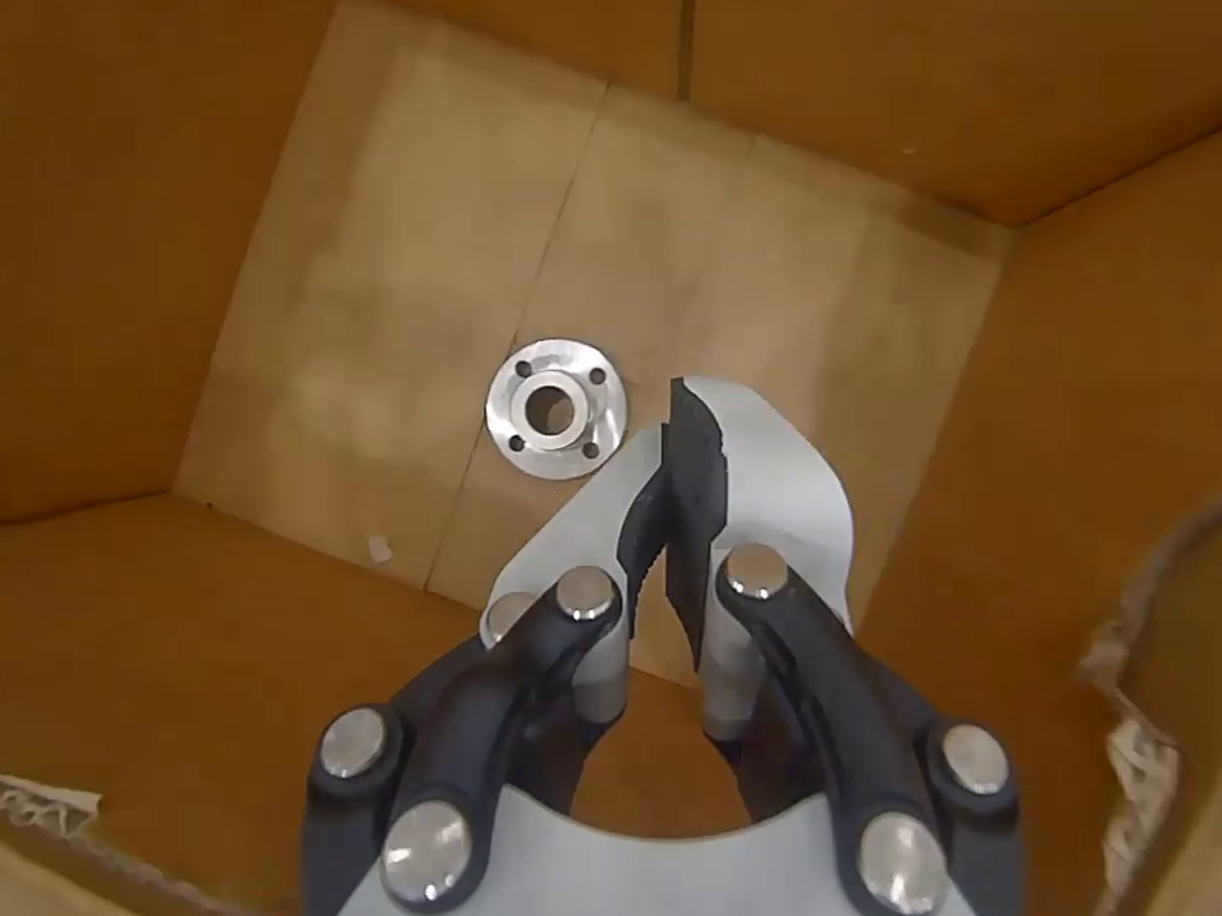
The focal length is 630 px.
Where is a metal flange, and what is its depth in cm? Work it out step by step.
Pixel: (553, 405)
Opposite edges: (486, 408), (626, 408)
Apparent span = 626 - 486 = 140 px
Physical span ≈ 5.5 cm
Depth = focal length × physical span / apparent span = 630 × 5.5 / 140 = 24.8 cm
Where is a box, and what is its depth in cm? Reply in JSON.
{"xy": [912, 20], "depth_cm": 15.2}
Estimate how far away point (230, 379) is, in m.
0.25
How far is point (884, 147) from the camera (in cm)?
21.8
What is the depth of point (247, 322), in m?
0.25
